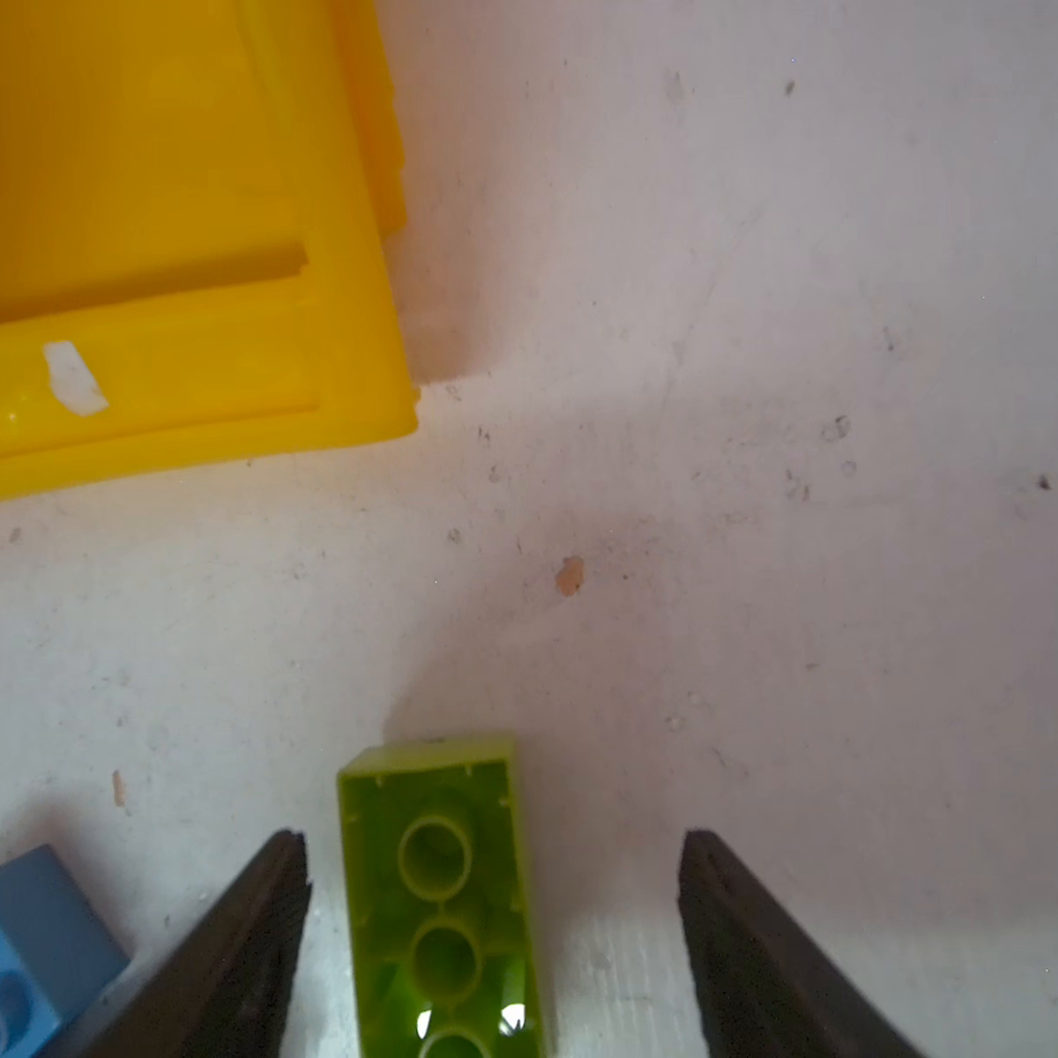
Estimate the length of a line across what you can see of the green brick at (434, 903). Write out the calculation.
True size ~ 3.2 cm
Edges: (348, 911), (526, 895)
Apparent size = sqrt((526 - 348)**2 + (911 - 895)**2) = 179 px
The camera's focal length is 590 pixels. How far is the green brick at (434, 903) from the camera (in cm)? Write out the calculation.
Distance from the camera = focal length * true size / apparent size = 590 * 3.2 / 179 = 10.5 cm
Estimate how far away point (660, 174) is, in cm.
14.0
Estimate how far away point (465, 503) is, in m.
0.133
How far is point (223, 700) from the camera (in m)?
0.132
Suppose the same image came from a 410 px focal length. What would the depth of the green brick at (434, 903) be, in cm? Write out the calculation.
Distance from the camera = focal length * true size / apparent size = 410 * 3.2 / 179 = 7.3 cm
